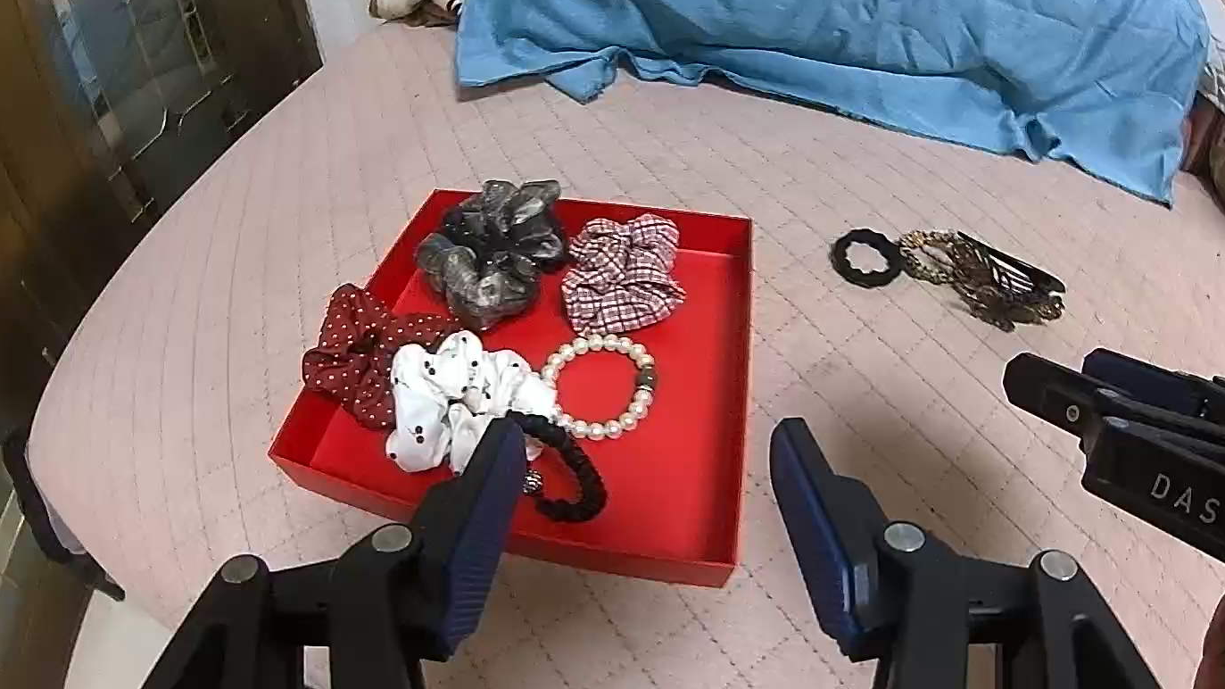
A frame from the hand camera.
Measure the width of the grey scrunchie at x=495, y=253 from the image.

Around 87 mm.

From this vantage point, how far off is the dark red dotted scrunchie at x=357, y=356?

Around 263 mm.

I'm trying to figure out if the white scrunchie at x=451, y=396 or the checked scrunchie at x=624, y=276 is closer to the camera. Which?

The white scrunchie.

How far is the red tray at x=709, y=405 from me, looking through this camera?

Around 297 mm.

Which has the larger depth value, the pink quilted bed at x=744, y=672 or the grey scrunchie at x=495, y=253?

The grey scrunchie.

